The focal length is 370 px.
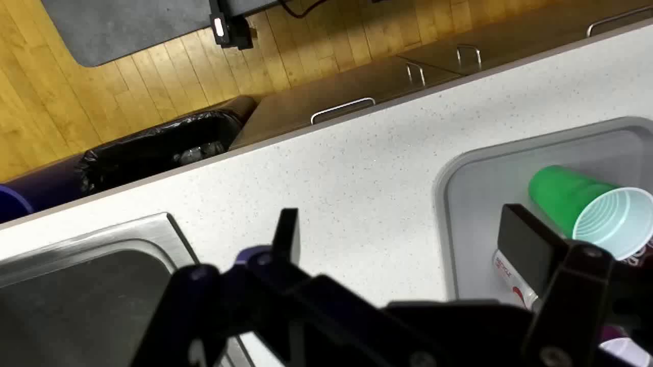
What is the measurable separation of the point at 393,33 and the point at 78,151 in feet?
3.907

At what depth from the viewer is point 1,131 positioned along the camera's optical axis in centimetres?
130.9

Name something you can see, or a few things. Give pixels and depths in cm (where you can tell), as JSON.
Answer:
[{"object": "purple cup", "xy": [609, 333]}, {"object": "tray", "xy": [472, 214], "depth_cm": 52.0}, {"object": "green cup", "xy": [563, 195], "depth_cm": 43.6}]

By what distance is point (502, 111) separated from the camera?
47.1cm

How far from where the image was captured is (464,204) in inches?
20.24

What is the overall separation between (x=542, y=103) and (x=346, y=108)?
26.4cm

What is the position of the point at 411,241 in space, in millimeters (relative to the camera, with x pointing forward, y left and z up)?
(535, -118, -89)

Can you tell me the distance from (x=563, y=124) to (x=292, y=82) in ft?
3.169

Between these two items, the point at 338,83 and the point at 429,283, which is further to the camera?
the point at 338,83

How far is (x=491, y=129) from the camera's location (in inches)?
18.85

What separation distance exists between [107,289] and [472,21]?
1.283 m

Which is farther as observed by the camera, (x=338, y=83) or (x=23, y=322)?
(x=338, y=83)

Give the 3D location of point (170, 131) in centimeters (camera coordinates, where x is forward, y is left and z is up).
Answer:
(82.4, 35.3, 10.6)

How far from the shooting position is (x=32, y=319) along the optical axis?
0.689 metres

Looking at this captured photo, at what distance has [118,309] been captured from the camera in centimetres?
70.7

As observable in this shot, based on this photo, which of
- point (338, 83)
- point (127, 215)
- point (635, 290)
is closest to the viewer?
point (635, 290)

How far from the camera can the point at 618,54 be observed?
45.1 centimetres

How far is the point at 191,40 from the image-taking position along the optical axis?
4.044ft
